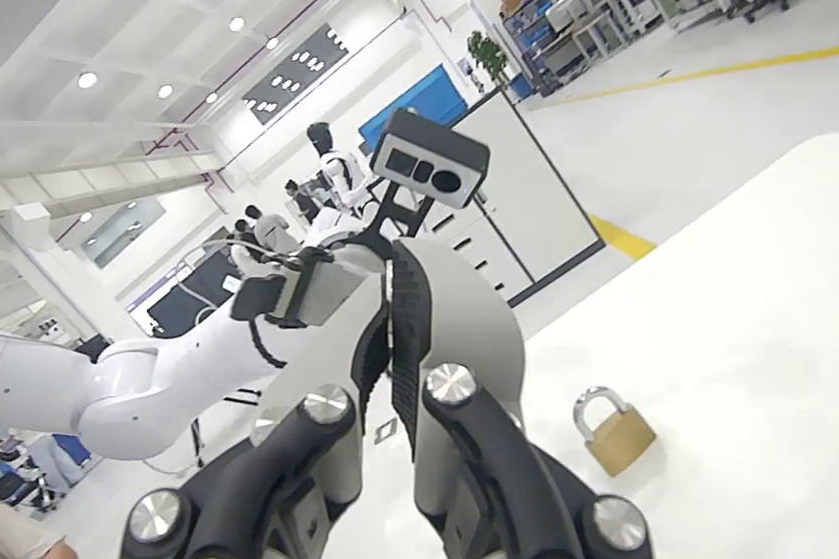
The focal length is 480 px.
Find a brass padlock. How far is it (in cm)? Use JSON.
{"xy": [622, 437], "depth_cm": 32.5}
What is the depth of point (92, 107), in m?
5.177
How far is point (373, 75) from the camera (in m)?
6.022
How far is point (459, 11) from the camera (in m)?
5.959
